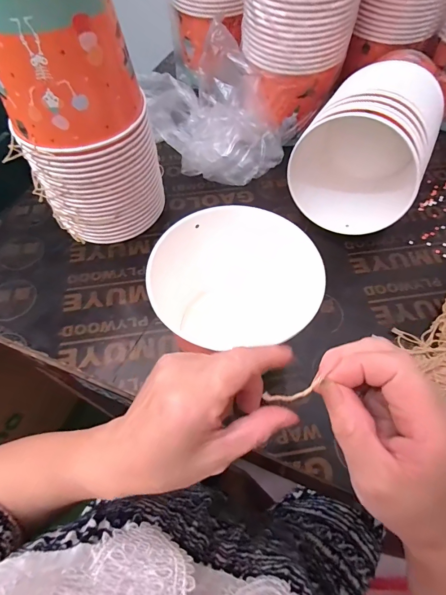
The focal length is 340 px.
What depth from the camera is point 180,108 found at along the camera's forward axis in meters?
0.634

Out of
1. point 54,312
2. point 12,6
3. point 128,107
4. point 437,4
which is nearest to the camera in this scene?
point 12,6

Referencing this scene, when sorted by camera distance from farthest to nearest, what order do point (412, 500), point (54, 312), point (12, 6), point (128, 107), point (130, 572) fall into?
point (54, 312), point (128, 107), point (12, 6), point (130, 572), point (412, 500)

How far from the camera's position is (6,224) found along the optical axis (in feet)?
1.761

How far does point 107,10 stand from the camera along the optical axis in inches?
12.92

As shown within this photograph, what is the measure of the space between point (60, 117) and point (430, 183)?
0.563m

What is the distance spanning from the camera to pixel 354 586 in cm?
47.3

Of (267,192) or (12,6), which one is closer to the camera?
(12,6)

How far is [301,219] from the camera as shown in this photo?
0.535 m

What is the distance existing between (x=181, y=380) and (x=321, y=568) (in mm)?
447

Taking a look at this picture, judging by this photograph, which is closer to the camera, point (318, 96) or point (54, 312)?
point (54, 312)

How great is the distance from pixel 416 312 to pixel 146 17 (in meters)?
1.572

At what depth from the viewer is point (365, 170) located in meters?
0.542

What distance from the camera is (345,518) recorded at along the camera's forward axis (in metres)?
0.516

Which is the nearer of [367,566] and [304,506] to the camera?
[367,566]

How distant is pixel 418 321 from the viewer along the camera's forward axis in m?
0.438

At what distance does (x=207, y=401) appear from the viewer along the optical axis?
18.9 cm

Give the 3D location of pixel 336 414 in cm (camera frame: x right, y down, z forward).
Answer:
(6.5, 6.7, 19.5)

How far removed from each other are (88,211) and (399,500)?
0.453 metres

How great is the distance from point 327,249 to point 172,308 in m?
0.295

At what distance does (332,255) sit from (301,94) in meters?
0.278

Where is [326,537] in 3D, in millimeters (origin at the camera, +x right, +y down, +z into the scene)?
(150, 347, 496)

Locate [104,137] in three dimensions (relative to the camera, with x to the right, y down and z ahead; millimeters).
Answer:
(-136, -182, 392)
